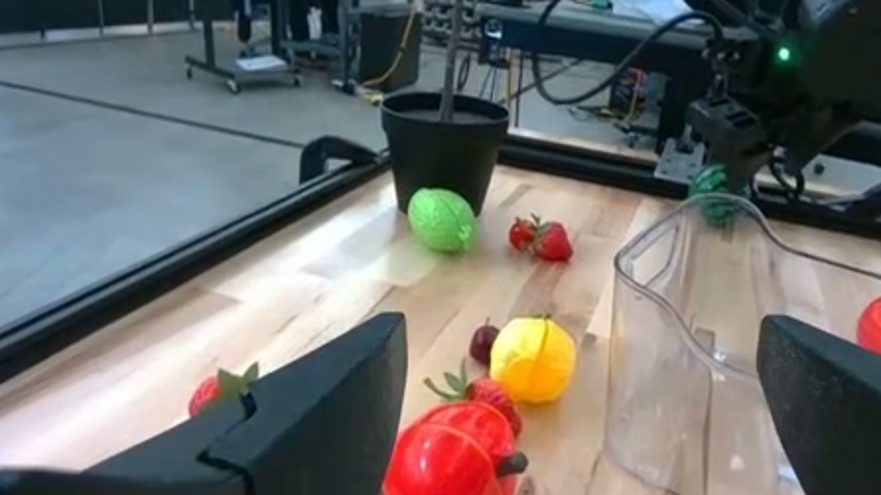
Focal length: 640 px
Question: width of the yellow fruit seen at column 533, row 350 less than 0.08 m?
Answer: Yes.

Question: Image-space vertical direction needed to move the tomato seen at column 450, row 482 onto the yellow fruit seen at column 533, row 350: up or down?
Answer: up

